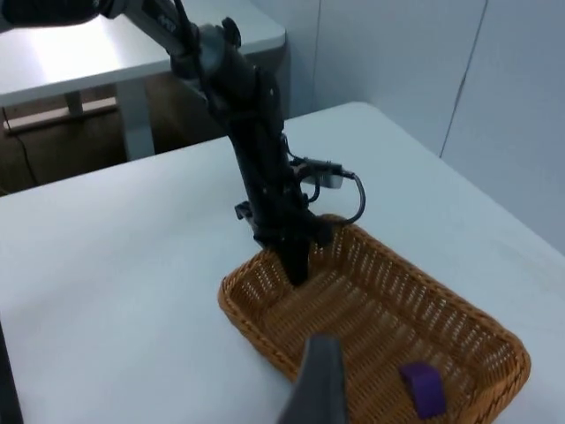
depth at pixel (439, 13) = 841 millimetres
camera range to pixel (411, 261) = 742 millimetres
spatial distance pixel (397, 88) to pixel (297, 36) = 363 millimetres
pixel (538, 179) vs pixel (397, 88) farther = Pixel (397, 88)
